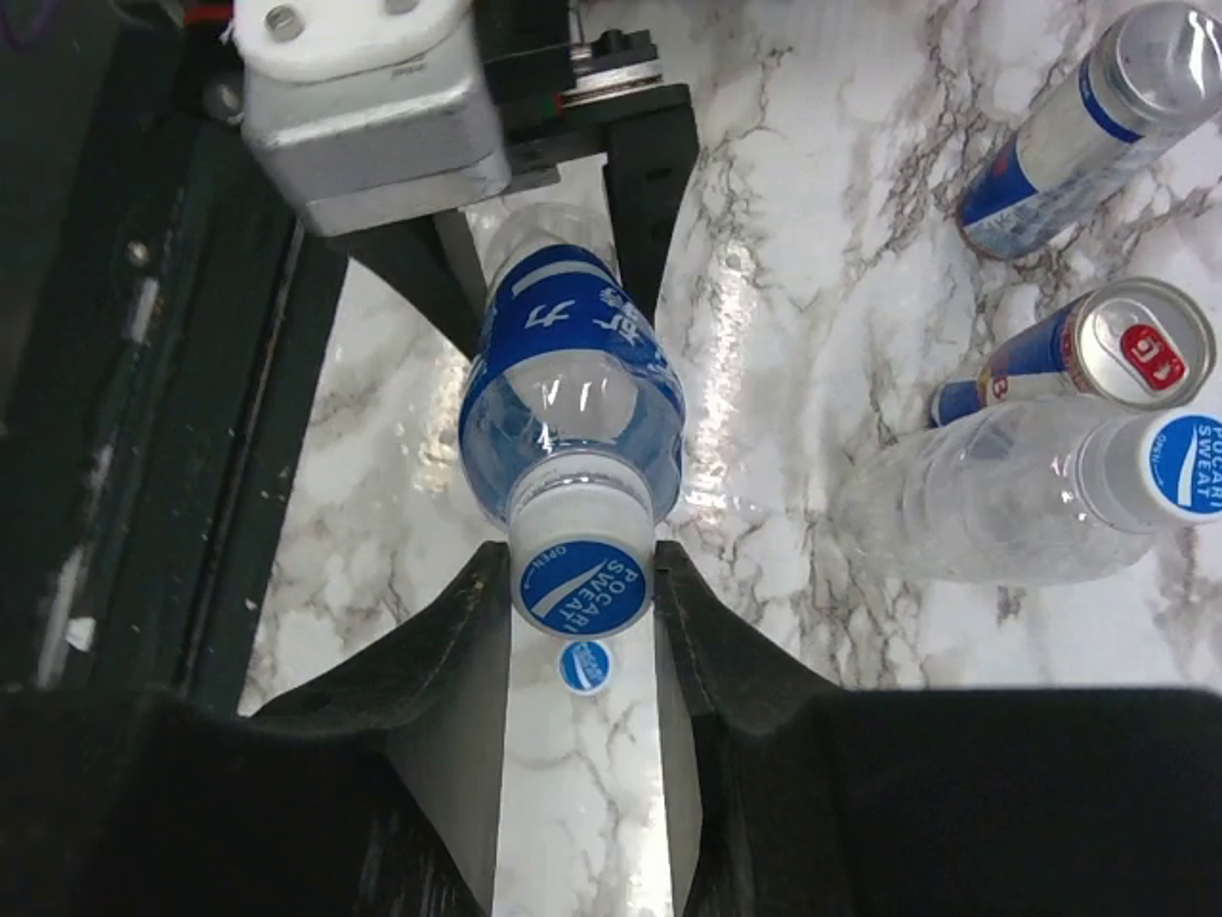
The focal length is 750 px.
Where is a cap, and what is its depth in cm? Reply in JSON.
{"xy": [583, 535], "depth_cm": 13.8}
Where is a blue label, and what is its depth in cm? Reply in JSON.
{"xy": [583, 587], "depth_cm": 11.8}
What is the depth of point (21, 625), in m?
0.381
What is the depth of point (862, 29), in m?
0.431
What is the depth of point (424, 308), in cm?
22.8
